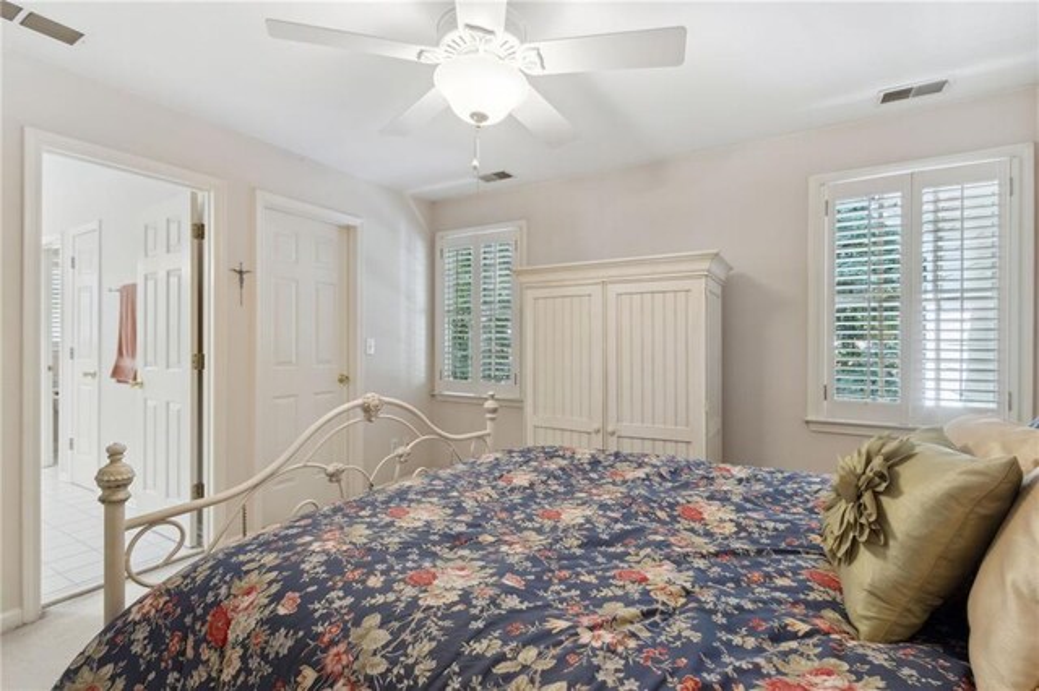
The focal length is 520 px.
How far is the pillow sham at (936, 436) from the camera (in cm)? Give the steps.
Opposite edges: (909, 435), (954, 445)
Physical span ~ 11.5 cm
Span in the image = sqrt((954 - 909)**2 + (445 - 435)**2) = 46 px
Depth = focal length * physical span / span in the image = 520 * 11.5 / 46 = 130.0 cm
